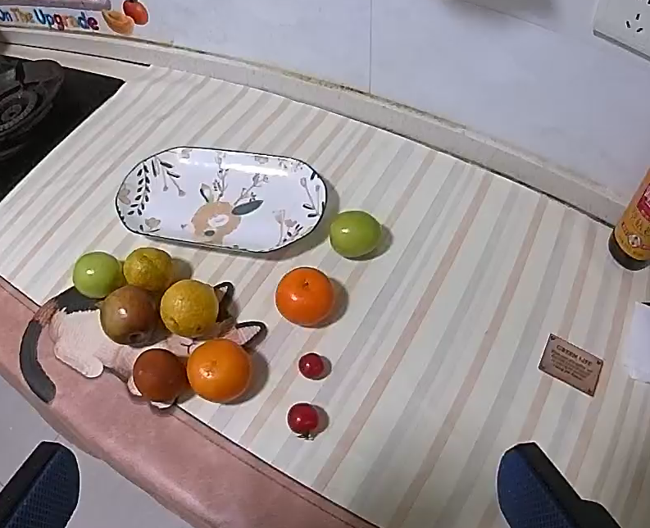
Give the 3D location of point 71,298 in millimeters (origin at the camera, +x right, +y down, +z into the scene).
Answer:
(-314, 40, 576)

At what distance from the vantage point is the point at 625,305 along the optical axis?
55.4 cm

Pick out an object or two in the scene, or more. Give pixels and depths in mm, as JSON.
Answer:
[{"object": "empty oval floral plate", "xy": [222, 201], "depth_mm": 646}, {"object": "green apple", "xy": [355, 234], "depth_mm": 564}, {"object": "orange", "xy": [218, 370], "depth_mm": 471}, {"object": "cat-shaped mat", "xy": [79, 348], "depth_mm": 536}]

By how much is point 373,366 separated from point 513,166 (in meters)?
0.34

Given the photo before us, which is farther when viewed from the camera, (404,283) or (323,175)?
(323,175)

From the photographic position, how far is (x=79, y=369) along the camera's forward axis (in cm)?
52.2

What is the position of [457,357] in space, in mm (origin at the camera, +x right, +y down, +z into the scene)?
(143, 98, 523)

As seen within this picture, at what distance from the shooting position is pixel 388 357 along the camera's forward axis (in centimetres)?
52.7

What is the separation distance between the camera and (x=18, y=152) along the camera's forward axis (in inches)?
29.19

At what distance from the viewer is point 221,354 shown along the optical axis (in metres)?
0.48

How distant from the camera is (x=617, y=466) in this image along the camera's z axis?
445mm

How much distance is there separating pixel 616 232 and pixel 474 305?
22.7 centimetres

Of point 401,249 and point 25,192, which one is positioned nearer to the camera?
point 401,249

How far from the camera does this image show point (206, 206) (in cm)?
64.3

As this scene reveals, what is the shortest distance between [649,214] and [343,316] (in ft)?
1.27

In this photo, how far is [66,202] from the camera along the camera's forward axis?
0.67 metres

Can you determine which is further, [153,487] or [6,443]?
[6,443]

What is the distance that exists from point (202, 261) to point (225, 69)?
37.1 centimetres
